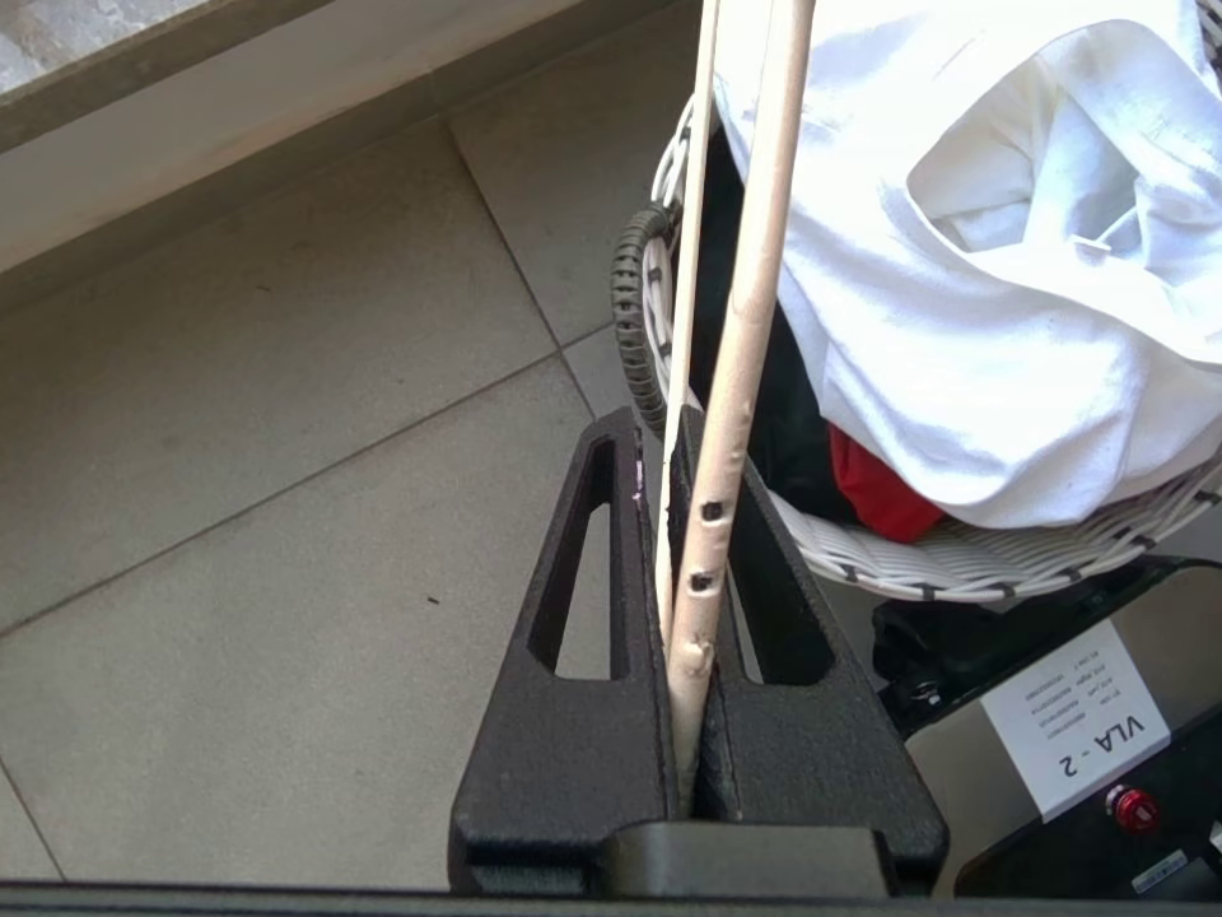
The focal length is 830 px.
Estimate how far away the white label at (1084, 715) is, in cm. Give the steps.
Real size ≈ 10.3 cm
Endpoints: (1012, 758), (1142, 682)
Apparent size = sqrt((1142 - 1012)^2 + (758 - 682)^2) = 151 px
Depth = focal length * real size / apparent size = 830 * 10.3 / 151 = 56.6 cm
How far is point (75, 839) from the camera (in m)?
0.754
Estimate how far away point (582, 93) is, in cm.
78.2
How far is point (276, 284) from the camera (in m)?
0.762
